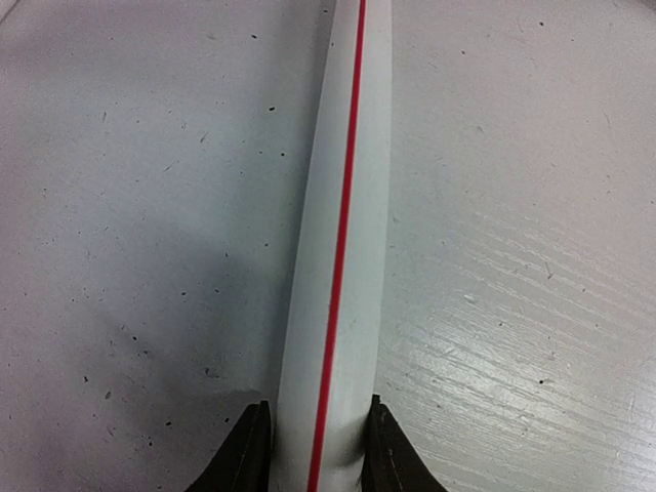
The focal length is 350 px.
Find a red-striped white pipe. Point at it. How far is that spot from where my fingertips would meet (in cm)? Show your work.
Where the fingertips would meet: at (320, 416), depth ≈ 9.4 cm
Red-striped white pipe: at (331, 345), depth ≈ 9.6 cm
Forward = object depth − fingertip depth = 9.6 − 9.4 = 0.2 cm
Right of the fingertips ≈ 0.3 cm
Down from the fingertips ≈ -2.2 cm
Straight-line distance = √(forward² + right² + down²) = √(0.2² + 0.3² + (-2.2)²) = 2.2 cm
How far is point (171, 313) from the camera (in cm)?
11.0
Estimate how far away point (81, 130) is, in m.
0.141
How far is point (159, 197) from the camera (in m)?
0.124
